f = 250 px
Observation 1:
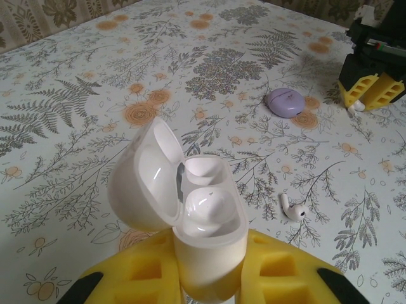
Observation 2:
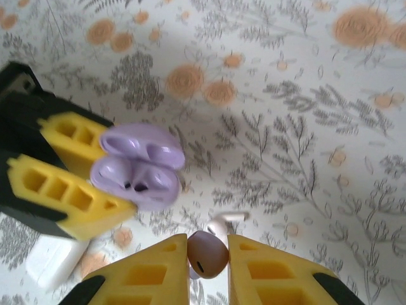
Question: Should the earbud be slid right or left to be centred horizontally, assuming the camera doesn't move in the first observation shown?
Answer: left

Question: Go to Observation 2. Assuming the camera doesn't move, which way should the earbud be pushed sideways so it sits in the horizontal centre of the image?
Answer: right

